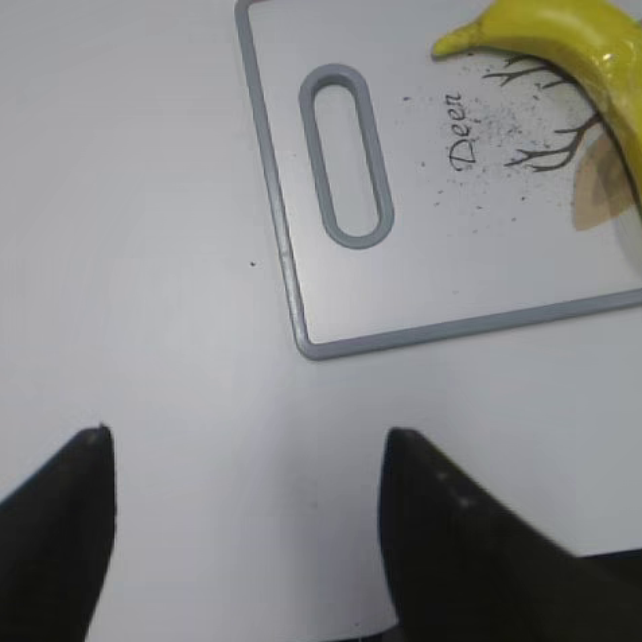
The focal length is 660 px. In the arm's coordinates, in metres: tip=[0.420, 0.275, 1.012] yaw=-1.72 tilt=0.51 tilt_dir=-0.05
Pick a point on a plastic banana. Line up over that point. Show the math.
Plastic banana: at (586, 37)
Going straight down, the gripper lands at: (264, 429)
Offset right in the image: about 0.166 m
Offset up in the image: about 0.204 m
Image right, in the arm's axes = (cos(yaw), sin(yaw)) = (cos(-1.72), sin(-1.72)) = (-0.149, -0.989)
Image up, in the arm's axes = (-sin(yaw), cos(yaw)) = (0.989, -0.149)
Move = offset right * image right + offset up * image up = 0.166 * (-0.149, -0.989) + 0.204 * (0.989, -0.149) = (0.177, -0.195) m
New position = tip + move = (0.420, 0.275) + (0.177, -0.195) = (0.597, 0.080) m
Distance to move = sqrt(0.177^2 + (-0.195)^2) = 0.263 m
Lined up before the move (within 0.02 m)? 0.263 >= 0.02, so no
